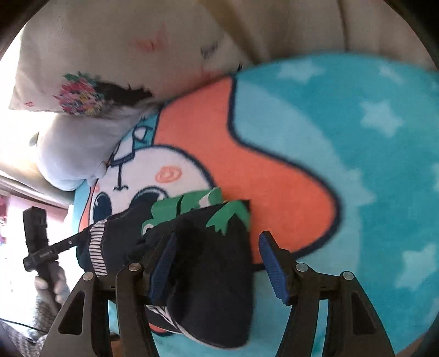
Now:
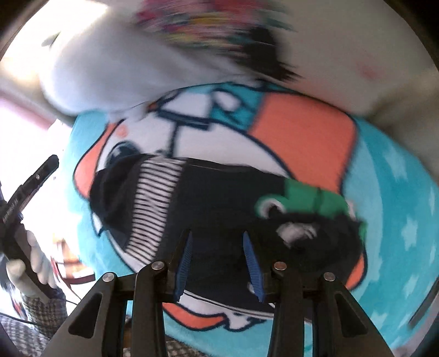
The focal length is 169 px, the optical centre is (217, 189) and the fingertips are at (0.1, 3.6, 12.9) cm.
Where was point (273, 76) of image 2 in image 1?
[146, 98]
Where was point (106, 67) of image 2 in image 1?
[65, 147]
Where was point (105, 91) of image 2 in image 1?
[73, 163]
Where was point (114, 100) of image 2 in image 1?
[83, 167]
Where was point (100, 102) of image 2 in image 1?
[75, 172]
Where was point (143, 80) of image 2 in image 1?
[90, 145]
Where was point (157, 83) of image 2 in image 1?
[99, 144]
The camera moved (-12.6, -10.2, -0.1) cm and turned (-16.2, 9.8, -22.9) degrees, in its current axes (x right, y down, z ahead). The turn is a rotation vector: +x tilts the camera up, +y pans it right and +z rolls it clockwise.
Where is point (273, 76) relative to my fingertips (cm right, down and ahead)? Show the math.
Same point in image 1: (146, 98)
Lens distortion: too large to triangulate
Depth ≈ 14.5 cm
Right of the camera ≈ 6.0 cm
Down from the camera ≈ -12.1 cm
From the fingertips = (right, down, depth) − fingertips = (6.0, -12.1, 14.5) − (0.1, 3.6, 12.9) = (5.9, -15.7, 1.6) cm
Between the fingers? no
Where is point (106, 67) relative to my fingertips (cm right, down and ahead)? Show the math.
Same point in image 1: (65, 147)
Lens distortion: too large to triangulate
Depth ≈ 13.6 cm
Right of the camera ≈ -14.1 cm
Down from the camera ≈ -15.5 cm
From the fingertips = (right, down, depth) − fingertips = (-14.1, -15.5, 13.6) − (0.1, 3.6, 12.9) = (-14.2, -19.1, 0.7) cm
Between the fingers? no
